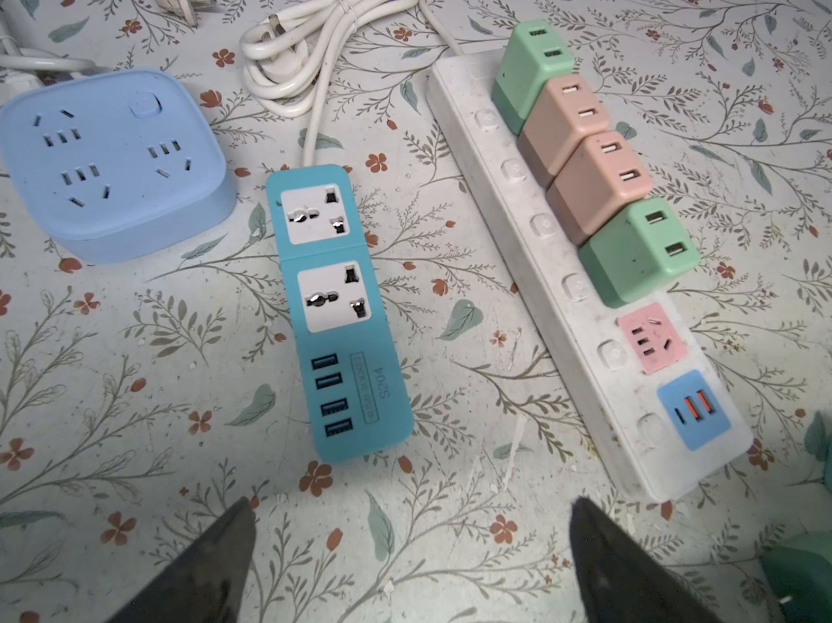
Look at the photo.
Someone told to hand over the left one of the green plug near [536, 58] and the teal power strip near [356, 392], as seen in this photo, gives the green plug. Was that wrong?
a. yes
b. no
a. yes
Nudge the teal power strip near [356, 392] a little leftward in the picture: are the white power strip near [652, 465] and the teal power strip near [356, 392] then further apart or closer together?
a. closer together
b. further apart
b. further apart
